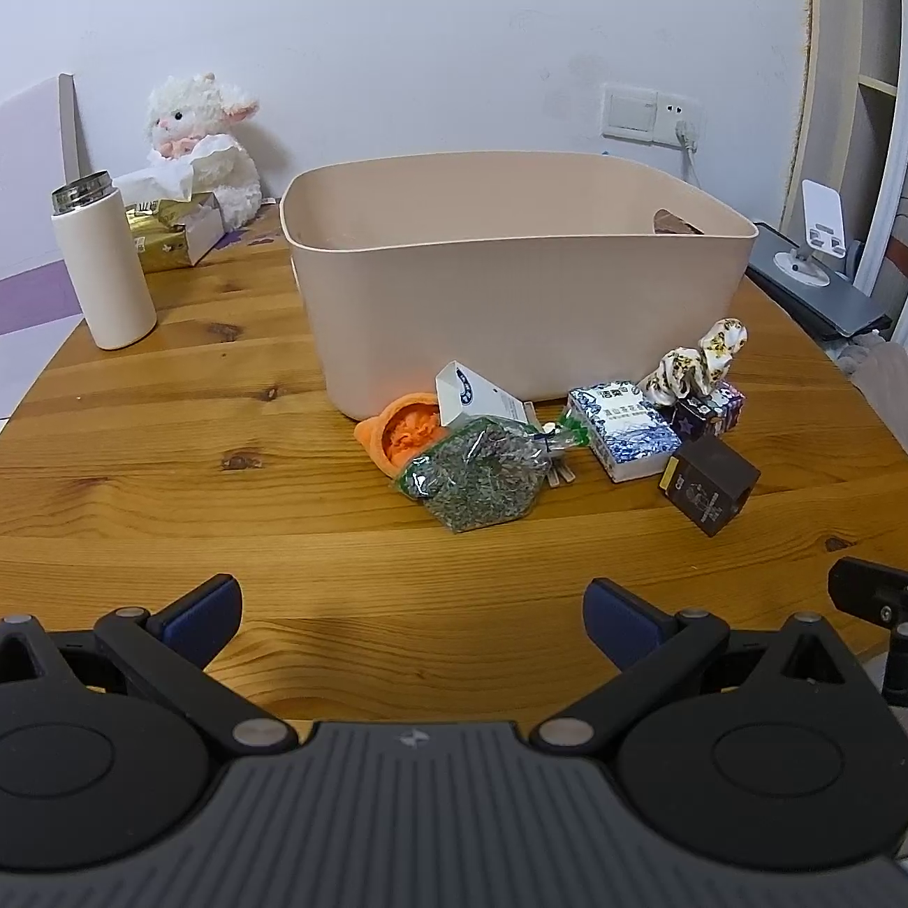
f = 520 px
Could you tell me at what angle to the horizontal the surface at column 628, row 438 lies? 3°
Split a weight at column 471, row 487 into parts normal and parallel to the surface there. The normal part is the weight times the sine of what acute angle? 32°
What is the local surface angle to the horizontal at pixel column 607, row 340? 86°
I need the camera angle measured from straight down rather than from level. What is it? 45°
